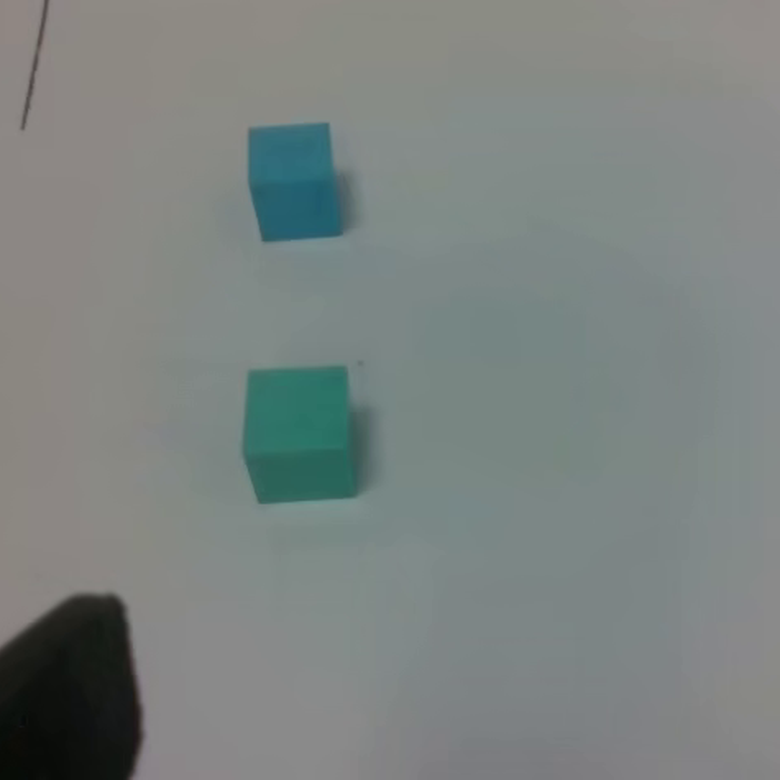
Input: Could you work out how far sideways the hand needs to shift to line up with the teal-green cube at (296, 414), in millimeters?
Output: left 55 mm
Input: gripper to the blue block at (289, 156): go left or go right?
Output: left
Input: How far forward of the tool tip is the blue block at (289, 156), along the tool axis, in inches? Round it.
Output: 15 in
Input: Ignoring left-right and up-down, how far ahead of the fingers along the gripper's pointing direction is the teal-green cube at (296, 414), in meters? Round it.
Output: 0.26 m
